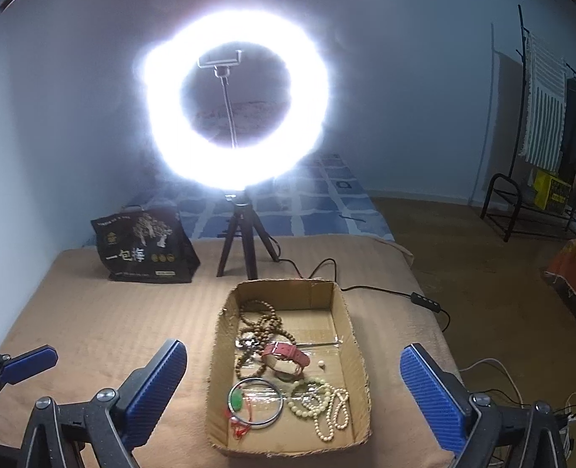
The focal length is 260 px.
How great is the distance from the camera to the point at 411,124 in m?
1.499

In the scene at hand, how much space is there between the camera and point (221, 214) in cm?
81.0

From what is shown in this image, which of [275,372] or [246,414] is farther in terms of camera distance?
[275,372]

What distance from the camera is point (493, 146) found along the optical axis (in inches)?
57.69

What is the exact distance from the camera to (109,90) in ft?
2.492

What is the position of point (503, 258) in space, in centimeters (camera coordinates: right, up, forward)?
(125.5, -9.7, 111.4)

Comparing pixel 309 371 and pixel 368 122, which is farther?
pixel 368 122

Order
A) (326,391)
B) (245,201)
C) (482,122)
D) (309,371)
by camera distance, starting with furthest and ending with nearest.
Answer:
(482,122) > (245,201) > (309,371) > (326,391)

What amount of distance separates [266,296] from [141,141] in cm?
108.3

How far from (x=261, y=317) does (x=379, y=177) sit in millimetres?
1579

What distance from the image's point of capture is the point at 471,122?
1417mm

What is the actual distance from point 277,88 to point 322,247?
1.032 metres

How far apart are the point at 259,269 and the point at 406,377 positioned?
46.0cm

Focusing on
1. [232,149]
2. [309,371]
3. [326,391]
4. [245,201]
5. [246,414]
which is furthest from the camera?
[245,201]

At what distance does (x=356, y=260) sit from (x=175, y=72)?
0.505 m

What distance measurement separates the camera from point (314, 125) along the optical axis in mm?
331

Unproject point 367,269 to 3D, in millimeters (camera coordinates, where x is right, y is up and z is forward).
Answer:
(169, -74, 526)

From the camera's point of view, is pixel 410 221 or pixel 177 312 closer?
pixel 177 312

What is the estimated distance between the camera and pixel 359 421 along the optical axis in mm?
232

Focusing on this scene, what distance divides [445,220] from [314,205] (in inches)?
45.43

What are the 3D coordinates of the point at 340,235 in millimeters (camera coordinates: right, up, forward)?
(133, -4, 648)

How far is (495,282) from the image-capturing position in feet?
3.143

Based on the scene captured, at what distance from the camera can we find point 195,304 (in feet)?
1.473
